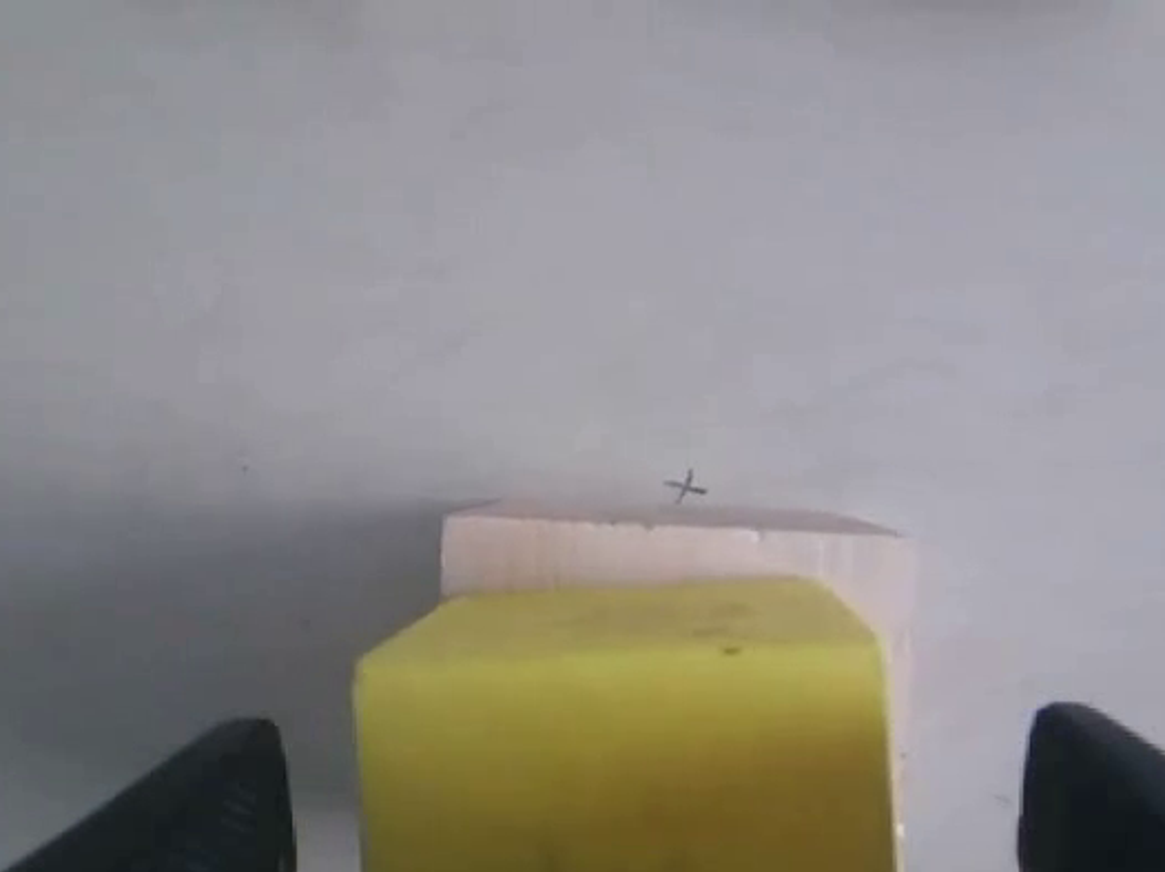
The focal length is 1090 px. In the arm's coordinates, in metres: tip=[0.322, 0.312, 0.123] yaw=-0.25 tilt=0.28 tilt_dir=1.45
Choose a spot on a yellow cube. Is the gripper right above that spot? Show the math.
Yellow cube: pixel (630, 819)
Going straight down, the gripper lands at: (656, 795)
Error right in the image ≈ -0.003 m
Error up in the image ≈ -0.001 m
Image right, in the arm's axes = (cos(yaw), sin(yaw)) = (cos(-0.25), sin(-0.25)) = (0.969, -0.247)
Image up, in the arm's axes = (-sin(yaw), cos(yaw)) = (0.247, 0.969)
Move = error right · image right + error up · image up = -0.003 · (0.969, -0.247) + (-0.001) · (0.247, 0.969) = (-0.003, 0.000) m
New position = tip + move = (0.322, 0.312) + (-0.003, 0.000) = (0.319, 0.312) m
Distance to move = √((-0.003)² + 0.000²) = 0.003 m
Lined up (within 0.02 m)? 0.003 < 0.02, so yes
